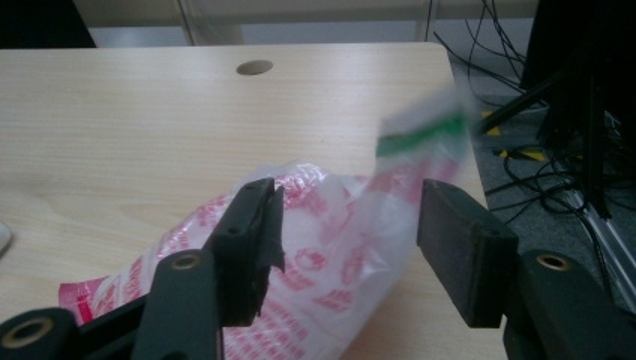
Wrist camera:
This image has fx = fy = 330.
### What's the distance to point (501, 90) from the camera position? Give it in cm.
175.1 centimetres.

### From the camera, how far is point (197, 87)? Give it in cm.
41.3 centimetres.

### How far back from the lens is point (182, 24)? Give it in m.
1.765 metres.

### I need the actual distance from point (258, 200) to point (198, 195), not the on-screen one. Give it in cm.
19.5 centimetres.

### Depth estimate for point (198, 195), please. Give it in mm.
263 millimetres.

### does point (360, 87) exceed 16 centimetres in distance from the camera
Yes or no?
Yes.

